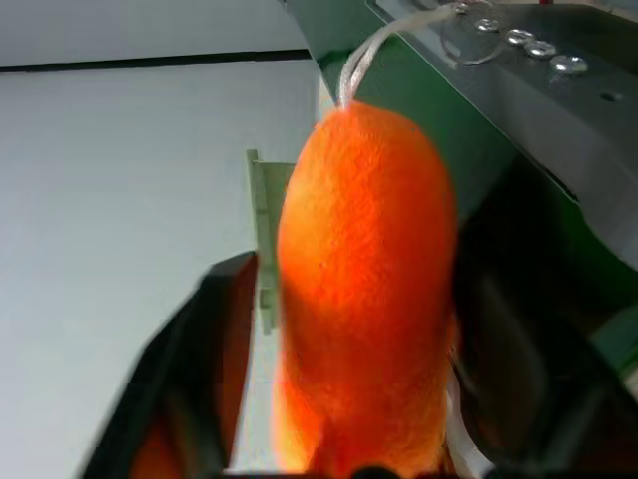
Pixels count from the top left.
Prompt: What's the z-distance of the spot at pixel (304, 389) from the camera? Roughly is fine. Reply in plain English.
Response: The spot at pixel (304, 389) lies at roughly 9 cm from the camera.

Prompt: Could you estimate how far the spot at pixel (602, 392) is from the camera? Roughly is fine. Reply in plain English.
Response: The estimated depth of the spot at pixel (602, 392) from the camera is 6 cm.

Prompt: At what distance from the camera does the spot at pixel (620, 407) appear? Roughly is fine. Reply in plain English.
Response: From where the picture was taken, the spot at pixel (620, 407) is about 6 cm away.

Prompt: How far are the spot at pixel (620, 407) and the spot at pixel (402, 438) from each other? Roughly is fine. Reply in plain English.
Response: The distance separating the spot at pixel (620, 407) and the spot at pixel (402, 438) is roughly 4 cm.

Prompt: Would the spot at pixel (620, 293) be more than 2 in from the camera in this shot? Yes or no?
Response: yes

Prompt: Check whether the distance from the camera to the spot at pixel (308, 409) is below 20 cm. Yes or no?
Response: yes

